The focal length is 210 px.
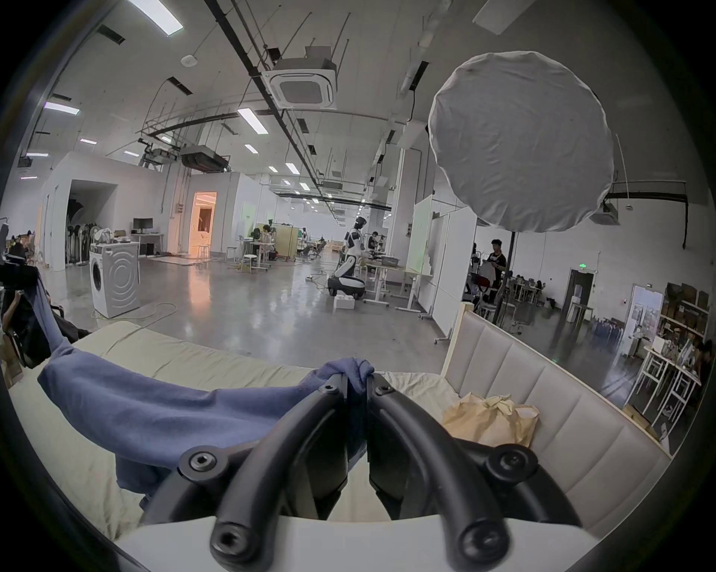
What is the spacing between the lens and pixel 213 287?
3355 millimetres

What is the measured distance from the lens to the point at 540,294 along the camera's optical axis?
6422mm

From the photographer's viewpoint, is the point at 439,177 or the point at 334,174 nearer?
the point at 439,177

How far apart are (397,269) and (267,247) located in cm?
433.4

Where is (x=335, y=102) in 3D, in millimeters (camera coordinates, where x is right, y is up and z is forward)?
(-352, 2909, 2497)

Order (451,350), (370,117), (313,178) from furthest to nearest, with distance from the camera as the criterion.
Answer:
1. (313,178)
2. (370,117)
3. (451,350)

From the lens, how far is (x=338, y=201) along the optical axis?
21.931ft

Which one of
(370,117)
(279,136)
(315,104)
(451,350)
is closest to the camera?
(451,350)

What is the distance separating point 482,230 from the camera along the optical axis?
7649 millimetres

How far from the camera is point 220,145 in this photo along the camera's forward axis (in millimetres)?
4994

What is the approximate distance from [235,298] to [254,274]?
75.57 inches

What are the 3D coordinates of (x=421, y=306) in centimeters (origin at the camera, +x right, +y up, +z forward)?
(121.7, -37.9, 391.6)

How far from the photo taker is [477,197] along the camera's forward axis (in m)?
0.81

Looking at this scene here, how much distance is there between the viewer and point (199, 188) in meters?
5.35

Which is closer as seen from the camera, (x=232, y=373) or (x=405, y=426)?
(x=405, y=426)

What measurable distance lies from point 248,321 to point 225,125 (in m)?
6.46

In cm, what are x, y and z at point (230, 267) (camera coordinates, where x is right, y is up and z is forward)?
(-346.1, 50.4, 507.7)

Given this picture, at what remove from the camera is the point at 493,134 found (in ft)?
1.85

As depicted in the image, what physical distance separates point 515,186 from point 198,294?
4.00 meters

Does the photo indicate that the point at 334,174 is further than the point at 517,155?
Yes

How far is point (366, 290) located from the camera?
4.42m

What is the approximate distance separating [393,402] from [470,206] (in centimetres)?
103.5

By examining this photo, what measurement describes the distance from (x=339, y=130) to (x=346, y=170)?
1.77 m
